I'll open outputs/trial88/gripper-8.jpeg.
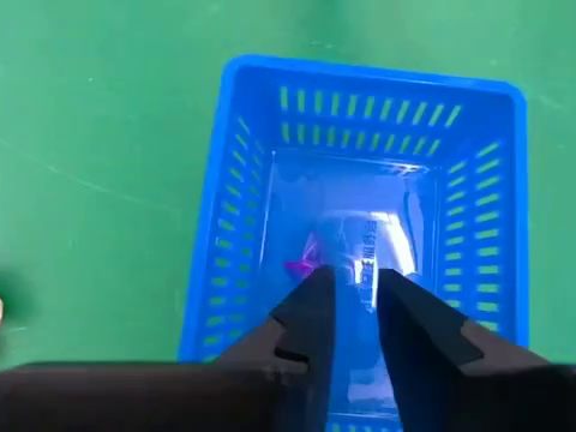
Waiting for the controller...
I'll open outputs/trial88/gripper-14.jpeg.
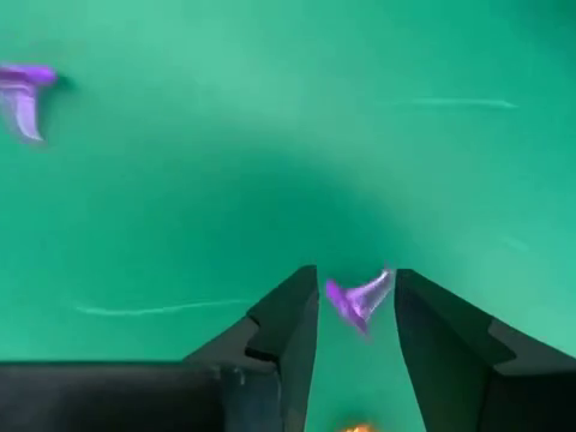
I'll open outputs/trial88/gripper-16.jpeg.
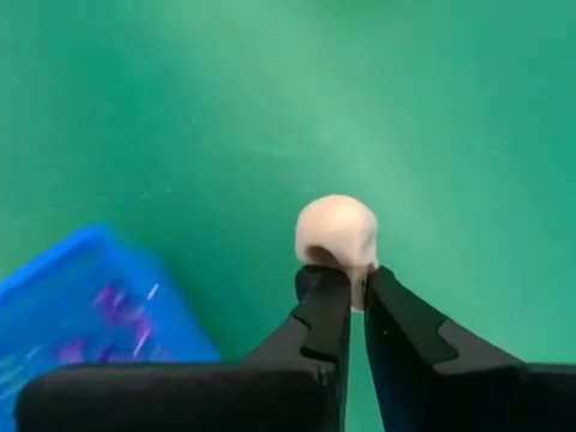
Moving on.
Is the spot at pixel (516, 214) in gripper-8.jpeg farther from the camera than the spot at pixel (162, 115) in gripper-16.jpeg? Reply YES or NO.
NO.

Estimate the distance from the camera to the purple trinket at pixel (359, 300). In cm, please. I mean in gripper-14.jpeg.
Approx. 12.2 cm.

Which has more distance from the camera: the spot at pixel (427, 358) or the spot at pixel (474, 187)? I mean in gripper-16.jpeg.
The spot at pixel (474, 187).

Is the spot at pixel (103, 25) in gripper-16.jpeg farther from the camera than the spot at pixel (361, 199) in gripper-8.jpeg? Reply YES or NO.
YES.

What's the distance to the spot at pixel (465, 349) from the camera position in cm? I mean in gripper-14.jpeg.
Approx. 6.1 cm.

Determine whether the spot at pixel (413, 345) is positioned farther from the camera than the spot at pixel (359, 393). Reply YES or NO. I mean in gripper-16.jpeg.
NO.

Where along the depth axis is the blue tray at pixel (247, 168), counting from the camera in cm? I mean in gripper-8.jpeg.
Approx. 16.5 cm.

